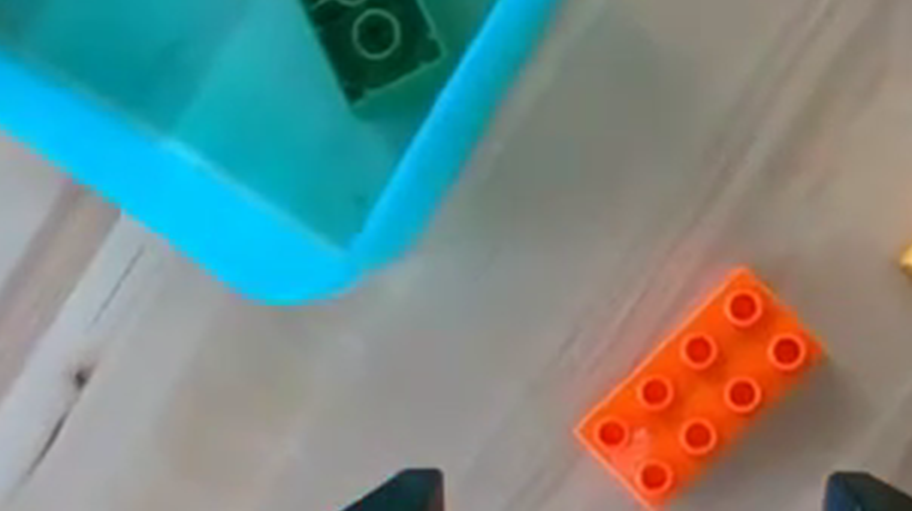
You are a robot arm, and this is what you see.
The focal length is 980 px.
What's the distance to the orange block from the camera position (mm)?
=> Somewhere near 261 millimetres.
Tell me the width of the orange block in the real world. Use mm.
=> Looks like 32 millimetres.
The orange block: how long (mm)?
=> Best guess, 64 millimetres.
